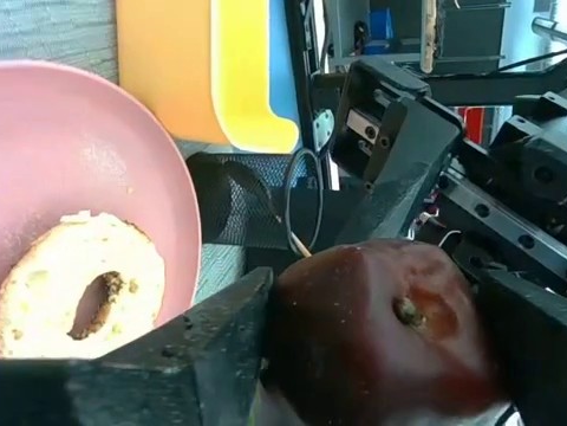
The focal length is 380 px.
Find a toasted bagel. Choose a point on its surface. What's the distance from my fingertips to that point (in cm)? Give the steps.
Where the fingertips would meet: at (373, 280), depth ≈ 10.9 cm
Toasted bagel: at (75, 291), depth ≈ 19.7 cm
Forward = object depth − fingertip depth = 19.7 − 10.9 = 8.8 cm
Right of the fingertips ≈ -14.7 cm
Down from the fingertips ≈ 2.1 cm
Total distance = √(forward² + right² + down²) = √(8.8² + (-14.7)² + 2.1²) = 17.3 cm
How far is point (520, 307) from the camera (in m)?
0.081
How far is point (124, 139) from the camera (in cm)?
23.2
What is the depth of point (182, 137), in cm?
25.6
